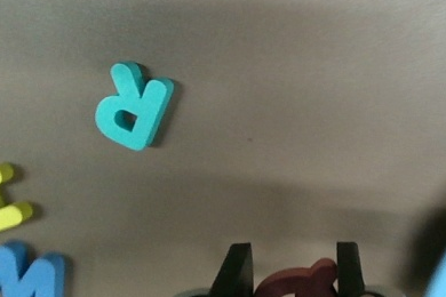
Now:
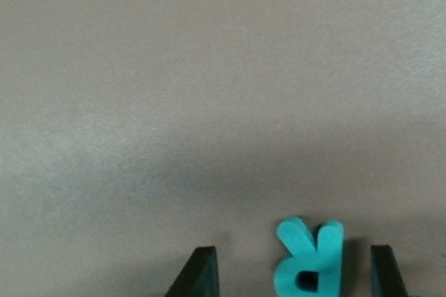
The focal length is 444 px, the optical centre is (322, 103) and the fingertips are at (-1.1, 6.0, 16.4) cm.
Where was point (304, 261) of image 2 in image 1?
[128, 102]
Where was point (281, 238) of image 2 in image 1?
[114, 76]
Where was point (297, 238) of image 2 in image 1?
[127, 81]
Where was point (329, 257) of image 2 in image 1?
[151, 107]
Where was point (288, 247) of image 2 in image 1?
[117, 86]
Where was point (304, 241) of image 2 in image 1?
[133, 86]
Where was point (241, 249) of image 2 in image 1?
[77, 74]
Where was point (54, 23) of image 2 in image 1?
out of view
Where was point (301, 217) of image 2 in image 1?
[138, 64]
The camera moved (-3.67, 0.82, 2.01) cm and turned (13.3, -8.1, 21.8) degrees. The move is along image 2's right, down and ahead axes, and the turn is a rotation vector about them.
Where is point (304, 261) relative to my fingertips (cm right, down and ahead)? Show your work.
In image 1: (128, 102)
Lens distortion: small
With the camera's turn undone = (128, 102) rotated by (-13.3, 8.1, -21.8) degrees = (224, 263)
Disparity in x = 224 - 304 = -80 px
Pixels from centre = 224 - 322 = -98 px
Depth = (focal length · move right - pixels from centre · move ahead) / disparity = (444 · (-3.67) - (-98) · 2.01) / (-80) = (-1629.48 - (-196.98)) / (-80) = -1432.5 / (-80) = 17.9 cm
Right of the camera = (x - centre x) · depth / focal length = (304 - 322) · 17.9 / 444 = -0.7 cm
Down from the camera = (y - centre y) · depth / focal length = (261 - 103) · 17.9 / 444 = 6.4 cm
From the fingertips = (right, down, depth) - fingertips = (-0.7, 6.4, 17.9) - (-1.1, 6.0, 16.4) = (0.4, 0.4, 1.5) cm
Is that point where the fingertips would close? maybe
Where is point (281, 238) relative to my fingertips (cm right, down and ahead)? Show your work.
In image 1: (114, 76)
Lens distortion: small
With the camera's turn undone = (114, 76) rotated by (-13.3, 8.1, -21.8) degrees = (204, 243)
Disparity in x = 204 - 281 = -77 px
Pixels from centre = 204 - 322 = -118 px
Depth = (focal length · move right - pixels from centre · move ahead) / disparity = (444 · (-3.67) - (-118) · 2.01) / (-77) = (-1629.48 - (-237.18)) / (-77) = -1392.3 / (-77) = 18.1 cm
Right of the camera = (x - centre x) · depth / focal length = (281 - 322) · 18.1 / 444 = -1.7 cm
Down from the camera = (y - centre y) · depth / focal length = (238 - 103) · 18.1 / 444 = 5.5 cm
From the fingertips = (right, down, depth) - fingertips = (-1.7, 5.5, 18.1) - (-1.1, 6.0, 16.4) = (-0.6, -0.5, 1.7) cm
Is that point where the fingertips would close? no
